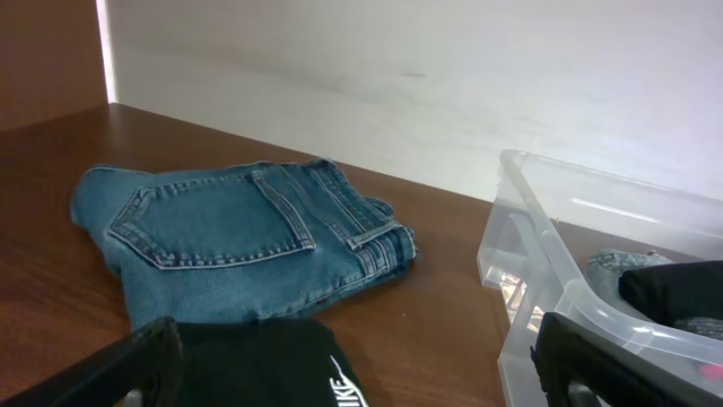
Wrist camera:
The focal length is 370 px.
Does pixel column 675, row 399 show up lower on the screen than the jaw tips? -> Yes.
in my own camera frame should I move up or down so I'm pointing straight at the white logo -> Move the hand down.
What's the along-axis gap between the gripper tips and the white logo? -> Something like 8 cm.
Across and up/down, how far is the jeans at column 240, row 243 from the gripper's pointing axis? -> The gripper should go 10 cm left and 9 cm down.
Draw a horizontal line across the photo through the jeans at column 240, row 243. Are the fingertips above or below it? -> In the photo, the fingertips are below the jeans at column 240, row 243.
